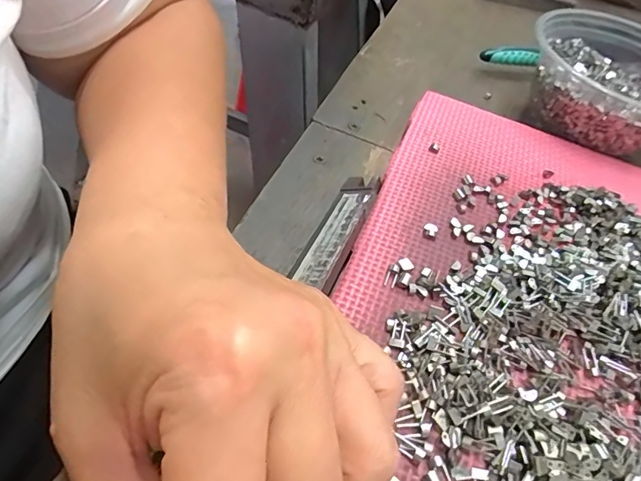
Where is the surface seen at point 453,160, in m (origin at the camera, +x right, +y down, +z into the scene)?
(0.080, -0.048, 0.289)

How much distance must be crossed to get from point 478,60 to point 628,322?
262 mm

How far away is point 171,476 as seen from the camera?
0.098m

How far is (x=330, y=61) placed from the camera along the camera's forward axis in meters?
0.895

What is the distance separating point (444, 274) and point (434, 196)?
56mm

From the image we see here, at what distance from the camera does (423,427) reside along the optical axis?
0.179 meters

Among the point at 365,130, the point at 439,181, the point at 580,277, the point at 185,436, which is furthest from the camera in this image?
the point at 365,130

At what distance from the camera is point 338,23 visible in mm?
842

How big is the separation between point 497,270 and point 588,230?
0.071 meters

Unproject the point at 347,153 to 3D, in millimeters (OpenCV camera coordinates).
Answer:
(17, -55, 301)

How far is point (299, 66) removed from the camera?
65.8 centimetres

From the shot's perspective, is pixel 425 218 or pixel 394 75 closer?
pixel 425 218

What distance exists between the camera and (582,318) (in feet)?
0.733

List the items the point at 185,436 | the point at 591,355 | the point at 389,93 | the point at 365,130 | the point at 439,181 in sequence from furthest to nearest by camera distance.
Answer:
the point at 389,93, the point at 365,130, the point at 439,181, the point at 591,355, the point at 185,436

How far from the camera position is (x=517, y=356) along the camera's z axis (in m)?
0.206

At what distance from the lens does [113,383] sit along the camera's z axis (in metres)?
0.113

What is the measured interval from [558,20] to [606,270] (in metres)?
0.224

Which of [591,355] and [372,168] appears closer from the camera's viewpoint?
[591,355]

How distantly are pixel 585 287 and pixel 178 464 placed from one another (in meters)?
0.209

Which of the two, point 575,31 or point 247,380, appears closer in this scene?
point 247,380

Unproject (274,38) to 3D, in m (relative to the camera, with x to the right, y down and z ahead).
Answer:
(-0.064, -0.275, 0.651)

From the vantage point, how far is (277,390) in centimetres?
10.9

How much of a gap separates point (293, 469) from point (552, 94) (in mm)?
316
